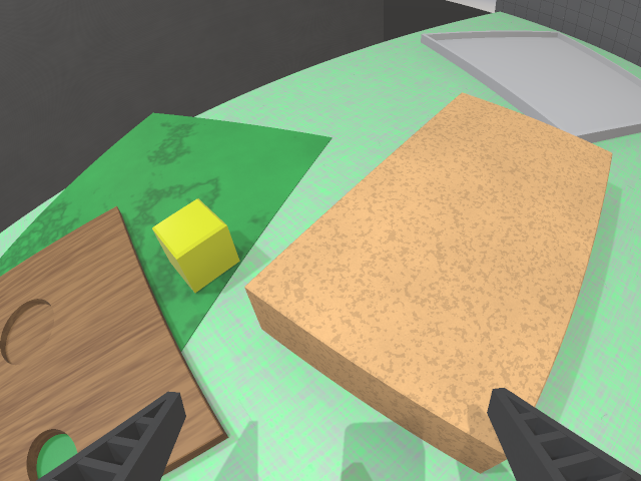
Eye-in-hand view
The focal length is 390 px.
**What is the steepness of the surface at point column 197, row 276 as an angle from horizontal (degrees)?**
90

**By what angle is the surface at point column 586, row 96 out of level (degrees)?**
0

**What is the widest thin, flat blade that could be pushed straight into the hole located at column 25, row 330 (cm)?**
5.0

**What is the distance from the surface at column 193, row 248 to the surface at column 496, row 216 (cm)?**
16.0

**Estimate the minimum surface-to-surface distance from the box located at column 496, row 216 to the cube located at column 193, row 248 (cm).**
4.3

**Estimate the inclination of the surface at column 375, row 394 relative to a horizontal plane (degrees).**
90

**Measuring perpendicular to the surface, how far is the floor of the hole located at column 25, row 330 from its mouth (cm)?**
0.6

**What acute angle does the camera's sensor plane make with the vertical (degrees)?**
47

